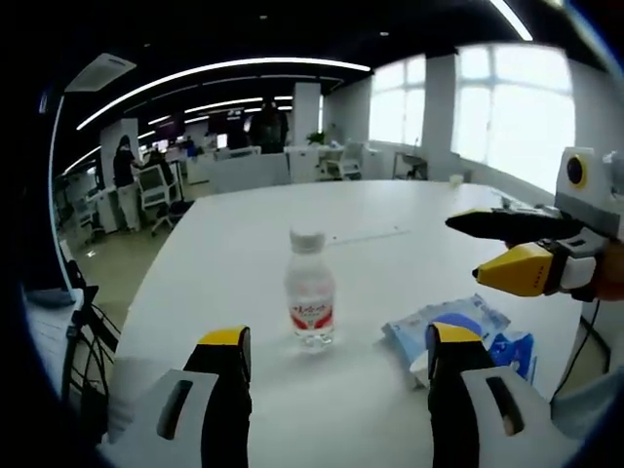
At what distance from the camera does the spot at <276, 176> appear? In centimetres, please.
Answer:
roughly 106.1 centimetres
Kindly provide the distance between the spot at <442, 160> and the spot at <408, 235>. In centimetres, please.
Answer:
roughly 119.6 centimetres
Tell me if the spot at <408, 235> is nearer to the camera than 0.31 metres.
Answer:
no
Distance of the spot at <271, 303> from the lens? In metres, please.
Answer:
roughly 0.333 metres
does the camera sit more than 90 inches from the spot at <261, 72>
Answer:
yes
